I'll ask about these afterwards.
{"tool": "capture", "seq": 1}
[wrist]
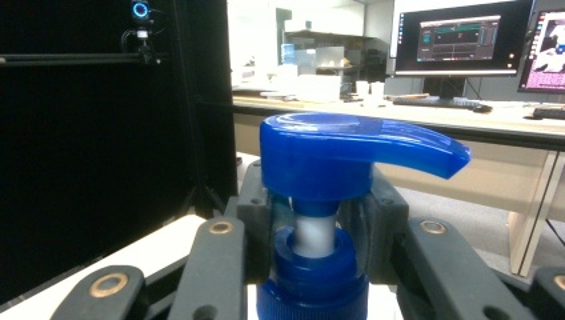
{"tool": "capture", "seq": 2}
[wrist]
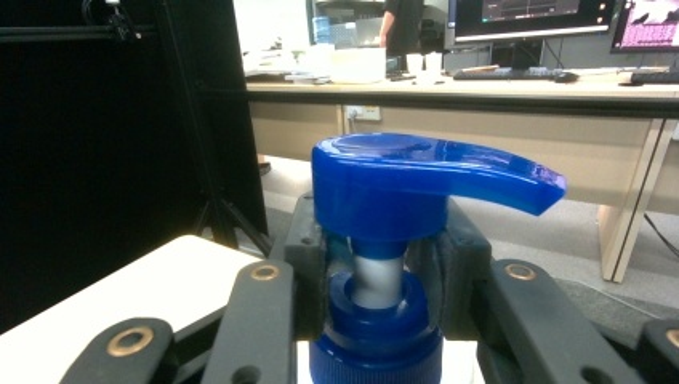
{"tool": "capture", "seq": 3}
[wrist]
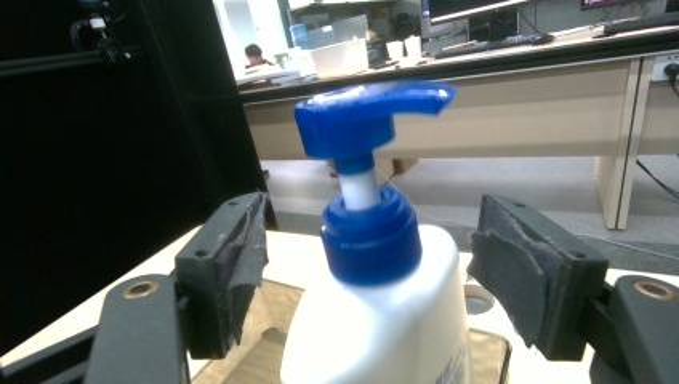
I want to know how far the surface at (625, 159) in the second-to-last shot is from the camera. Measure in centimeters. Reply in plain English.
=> Depth: 116 cm.
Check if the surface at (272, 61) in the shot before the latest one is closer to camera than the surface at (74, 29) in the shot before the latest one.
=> nope
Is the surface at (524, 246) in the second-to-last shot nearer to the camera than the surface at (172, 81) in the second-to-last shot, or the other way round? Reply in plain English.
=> Going with the surface at (172, 81) in the second-to-last shot.
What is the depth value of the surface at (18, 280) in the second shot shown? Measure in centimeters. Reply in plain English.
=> 110 cm or so.
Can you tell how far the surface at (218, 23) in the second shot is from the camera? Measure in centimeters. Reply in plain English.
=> The surface at (218, 23) in the second shot sits about 122 cm away.
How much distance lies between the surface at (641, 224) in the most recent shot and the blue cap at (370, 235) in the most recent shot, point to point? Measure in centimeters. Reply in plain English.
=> Estimated: 173 cm.
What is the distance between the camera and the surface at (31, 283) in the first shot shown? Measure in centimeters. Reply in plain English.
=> About 118 cm from the camera.
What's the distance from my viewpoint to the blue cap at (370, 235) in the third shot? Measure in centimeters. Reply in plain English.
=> Somewhere near 12 cm.
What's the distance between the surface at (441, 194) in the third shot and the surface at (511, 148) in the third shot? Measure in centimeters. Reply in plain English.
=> About 58 cm, straight-line.
